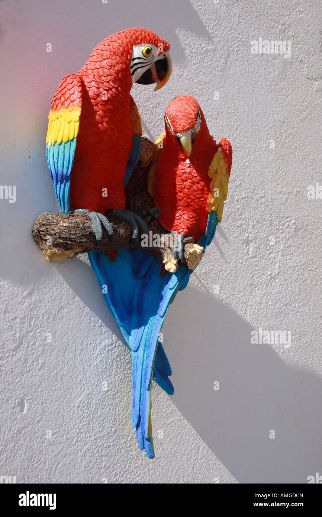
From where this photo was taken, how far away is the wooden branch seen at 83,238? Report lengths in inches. 43.4 inches.
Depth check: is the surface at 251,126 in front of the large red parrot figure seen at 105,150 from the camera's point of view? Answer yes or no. No.
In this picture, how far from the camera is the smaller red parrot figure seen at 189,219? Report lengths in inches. 46.7 inches.
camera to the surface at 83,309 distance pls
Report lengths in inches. 48.0 inches.
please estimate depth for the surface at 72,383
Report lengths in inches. 47.4 inches.
